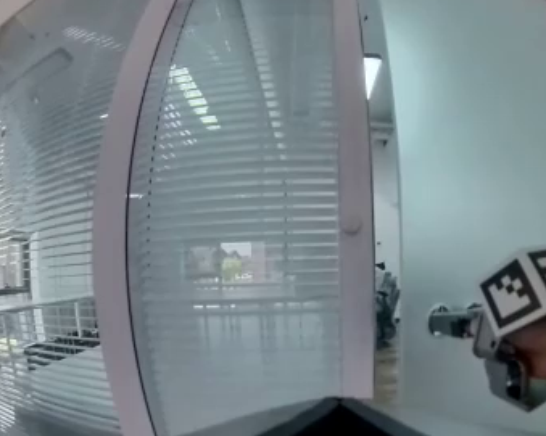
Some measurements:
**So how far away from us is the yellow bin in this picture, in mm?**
not in this picture

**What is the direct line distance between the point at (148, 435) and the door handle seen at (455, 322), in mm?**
about 570 mm

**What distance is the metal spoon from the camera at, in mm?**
not found

